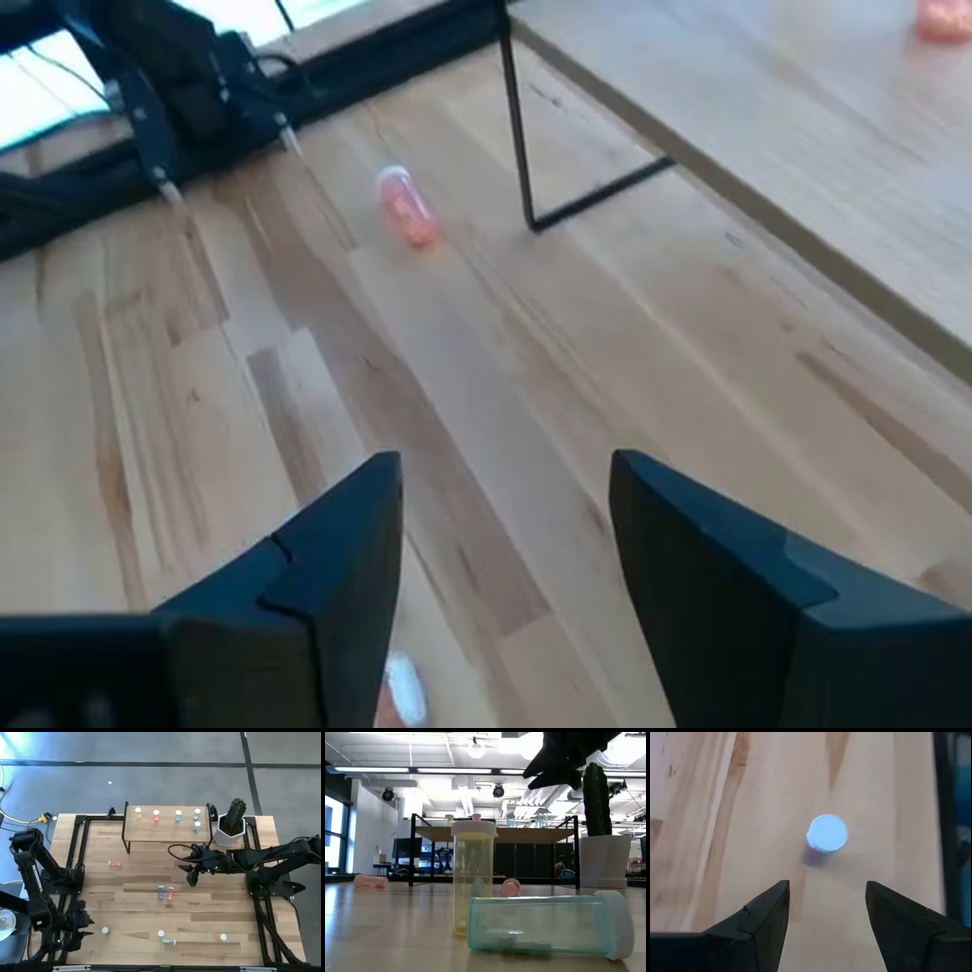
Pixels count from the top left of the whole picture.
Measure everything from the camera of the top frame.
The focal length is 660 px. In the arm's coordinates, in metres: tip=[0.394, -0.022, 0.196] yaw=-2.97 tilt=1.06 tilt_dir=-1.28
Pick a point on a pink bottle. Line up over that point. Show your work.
Pink bottle: pixel (407, 207)
Where the gripper would land: (586, 721)
Offset right in the picture: about -0.080 m
Offset up in the picture: about 0.315 m
Picture right, in the arm's axes = (cos(yaw), sin(yaw)) = (cos(-2.97), sin(-2.97)) = (-0.985, -0.171)
Picture up, in the arm's axes = (-sin(yaw), cos(yaw)) = (0.171, -0.985)
Move = offset right * picture right + offset up * picture up = -0.080 * (-0.985, -0.171) + 0.315 * (0.171, -0.985) = (0.133, -0.297) m
Target = tip + move = (0.394, -0.022) + (0.133, -0.297) = (0.527, -0.319) m
Distance to move = sqrt(0.133^2 + (-0.297)^2) = 0.325 m
Already lined up (within 0.02 m)? 0.325 >= 0.02, so no
